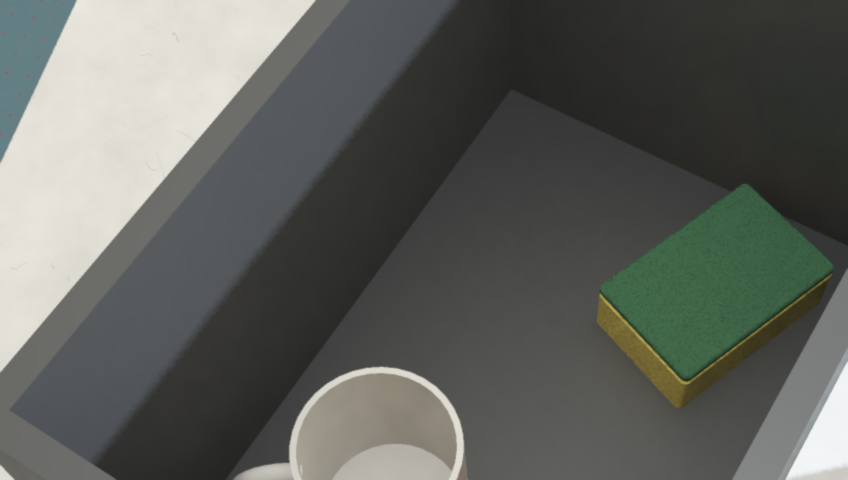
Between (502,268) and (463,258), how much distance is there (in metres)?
0.023

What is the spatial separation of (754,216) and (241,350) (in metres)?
0.281

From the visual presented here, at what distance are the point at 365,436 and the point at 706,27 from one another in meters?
0.269

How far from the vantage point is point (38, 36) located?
1.843 m

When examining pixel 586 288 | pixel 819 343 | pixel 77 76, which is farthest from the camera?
pixel 77 76

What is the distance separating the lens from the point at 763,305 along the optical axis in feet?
2.220

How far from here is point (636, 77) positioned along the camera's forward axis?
2.379ft

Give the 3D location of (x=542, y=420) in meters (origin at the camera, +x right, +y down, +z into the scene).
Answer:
(0.063, 0.095, 0.696)

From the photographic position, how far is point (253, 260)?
0.601m

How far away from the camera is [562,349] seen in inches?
28.19

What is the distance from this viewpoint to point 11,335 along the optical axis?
29.38 inches

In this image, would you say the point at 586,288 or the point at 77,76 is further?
the point at 77,76

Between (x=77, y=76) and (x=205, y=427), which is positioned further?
(x=77, y=76)

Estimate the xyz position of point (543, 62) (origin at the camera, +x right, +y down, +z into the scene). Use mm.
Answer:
(69, -103, 764)

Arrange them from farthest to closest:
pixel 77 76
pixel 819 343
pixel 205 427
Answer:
1. pixel 77 76
2. pixel 205 427
3. pixel 819 343

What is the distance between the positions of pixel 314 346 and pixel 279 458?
63 mm

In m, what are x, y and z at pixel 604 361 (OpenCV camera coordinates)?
(0.097, 0.066, 0.711)

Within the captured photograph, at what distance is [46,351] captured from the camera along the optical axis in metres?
0.491

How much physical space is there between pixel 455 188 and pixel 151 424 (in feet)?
0.849

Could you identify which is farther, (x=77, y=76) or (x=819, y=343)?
(x=77, y=76)

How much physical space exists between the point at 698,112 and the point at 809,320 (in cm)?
12.8

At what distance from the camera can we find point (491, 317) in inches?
28.69

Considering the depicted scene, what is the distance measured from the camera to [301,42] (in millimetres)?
557
